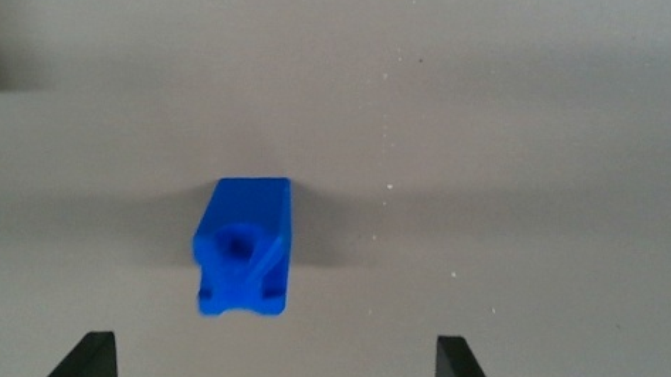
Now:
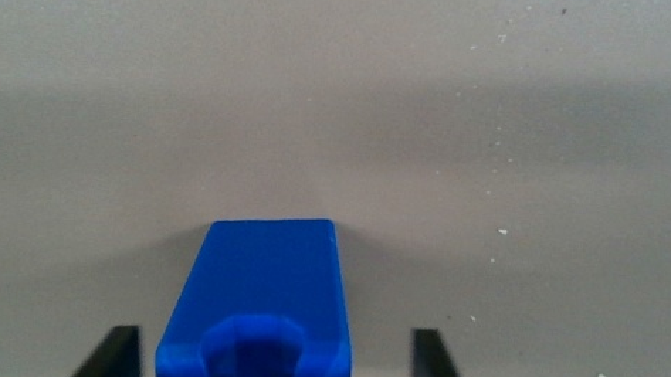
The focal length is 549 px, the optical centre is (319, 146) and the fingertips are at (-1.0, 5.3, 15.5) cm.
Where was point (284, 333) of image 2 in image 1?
[254, 232]
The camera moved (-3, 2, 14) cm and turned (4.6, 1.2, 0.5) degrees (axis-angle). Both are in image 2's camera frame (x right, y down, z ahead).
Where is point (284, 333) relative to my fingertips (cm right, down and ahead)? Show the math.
In image 1: (254, 232)
Lens distortion: too large to triangulate
Depth ≈ 13.5 cm
Right of the camera = (x − centre x) × depth ÷ focal length = (284 − 319) × 13.5 ÷ 549 = -0.9 cm
Down from the camera = (y − centre y) × depth ÷ focal length = (333 − 146) × 13.5 ÷ 549 = 4.6 cm
From the fingertips = (right, down, depth) − fingertips = (-0.9, 4.6, 13.5) − (-1.0, 5.3, 15.5) = (0.1, -0.7, -2.0) cm
Between the fingers? yes
